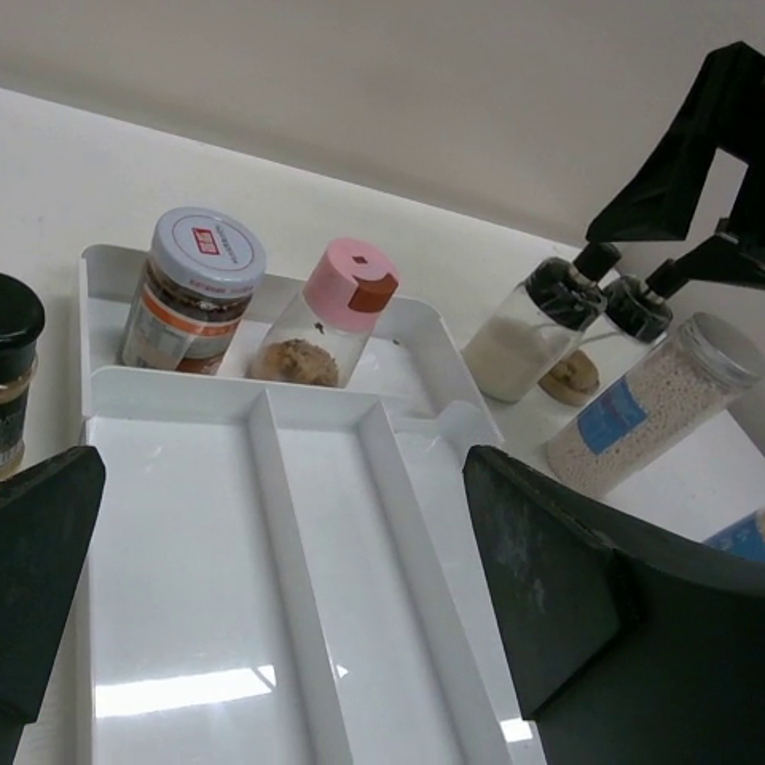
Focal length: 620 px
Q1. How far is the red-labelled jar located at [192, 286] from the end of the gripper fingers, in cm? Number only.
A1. 18.4

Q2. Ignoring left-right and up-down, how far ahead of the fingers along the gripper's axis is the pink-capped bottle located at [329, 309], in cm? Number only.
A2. 17.6

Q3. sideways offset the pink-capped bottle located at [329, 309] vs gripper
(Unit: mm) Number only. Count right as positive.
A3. +21

